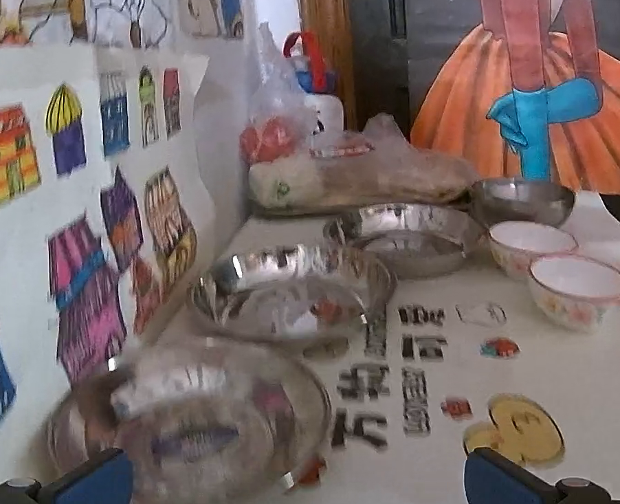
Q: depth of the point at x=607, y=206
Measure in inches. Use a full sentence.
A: The point at x=607, y=206 has a depth from the camera of 40 in.
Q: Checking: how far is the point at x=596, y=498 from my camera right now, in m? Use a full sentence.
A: The point at x=596, y=498 lies at roughly 0.08 m from the camera.
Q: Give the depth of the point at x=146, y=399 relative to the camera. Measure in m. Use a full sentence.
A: The point at x=146, y=399 is at a depth of 0.30 m.
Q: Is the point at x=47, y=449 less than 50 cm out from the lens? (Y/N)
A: Y.
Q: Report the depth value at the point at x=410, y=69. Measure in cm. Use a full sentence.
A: Along the camera's viewing axis, the point at x=410, y=69 is 97 cm out.
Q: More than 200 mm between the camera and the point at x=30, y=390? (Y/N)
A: Y.
